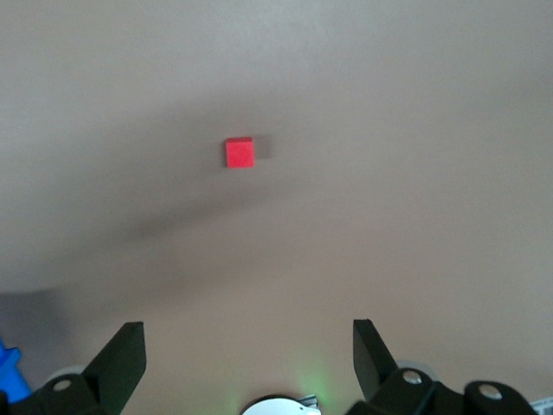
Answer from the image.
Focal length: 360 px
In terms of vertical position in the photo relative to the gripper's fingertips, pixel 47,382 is further down.
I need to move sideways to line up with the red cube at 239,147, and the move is 3 centimetres left.
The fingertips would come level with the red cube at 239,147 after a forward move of 33 centimetres.
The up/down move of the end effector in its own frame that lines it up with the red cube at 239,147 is 9 centimetres up.
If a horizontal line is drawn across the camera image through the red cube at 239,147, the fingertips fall below it.
